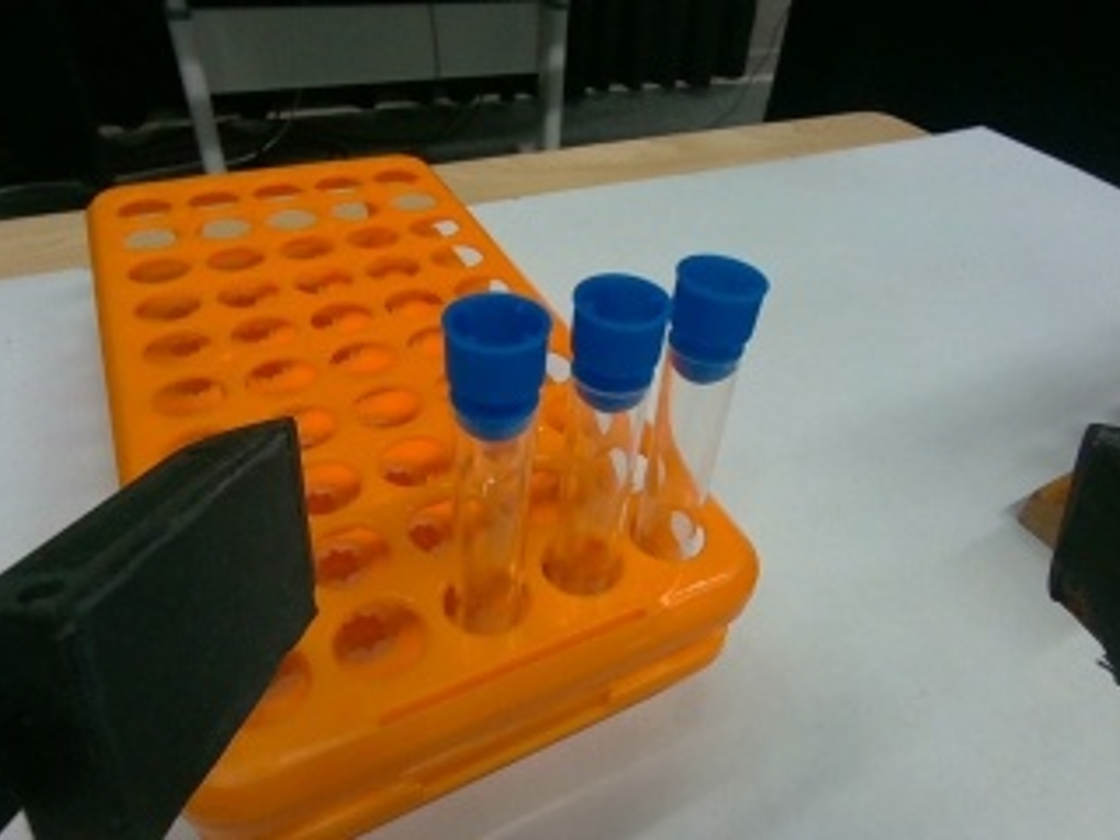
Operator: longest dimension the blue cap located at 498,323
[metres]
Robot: 0.022 m.
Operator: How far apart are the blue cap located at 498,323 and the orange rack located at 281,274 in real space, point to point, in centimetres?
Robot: 15.6 cm.
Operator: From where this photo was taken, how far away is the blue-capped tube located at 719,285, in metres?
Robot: 0.133 m.
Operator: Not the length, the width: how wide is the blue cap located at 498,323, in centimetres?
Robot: 1.4 cm.
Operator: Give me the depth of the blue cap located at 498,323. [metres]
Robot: 0.118 m.
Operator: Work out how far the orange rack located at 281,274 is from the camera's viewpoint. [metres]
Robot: 0.243 m.
